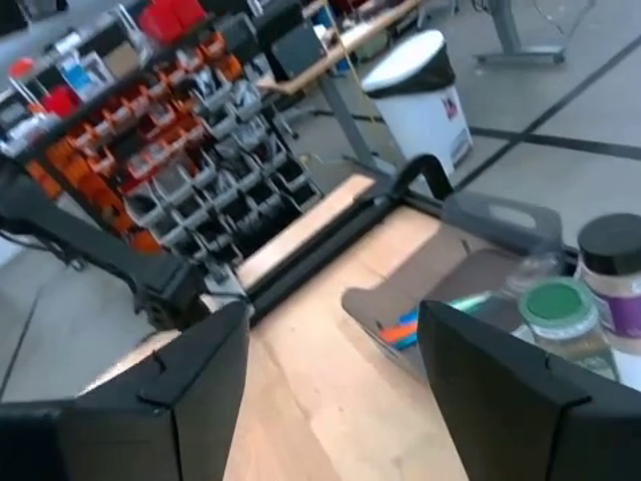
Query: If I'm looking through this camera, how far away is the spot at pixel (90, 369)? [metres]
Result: The depth is 2.51 m.
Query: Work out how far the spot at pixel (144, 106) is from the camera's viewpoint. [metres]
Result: That's 2.02 m.
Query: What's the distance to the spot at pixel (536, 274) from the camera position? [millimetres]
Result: Roughly 427 mm.
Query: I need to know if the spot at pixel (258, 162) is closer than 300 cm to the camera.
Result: Yes
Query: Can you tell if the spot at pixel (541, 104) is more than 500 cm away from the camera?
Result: No
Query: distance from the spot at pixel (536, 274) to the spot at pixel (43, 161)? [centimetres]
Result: ~253 cm
